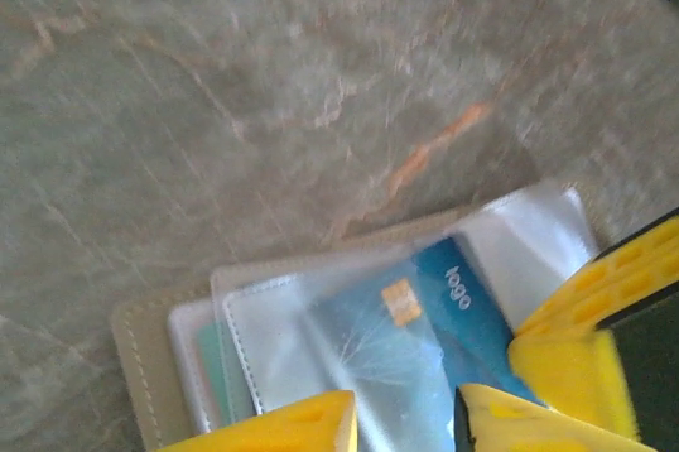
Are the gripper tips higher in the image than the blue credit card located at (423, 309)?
no
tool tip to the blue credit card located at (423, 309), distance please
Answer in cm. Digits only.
4.6
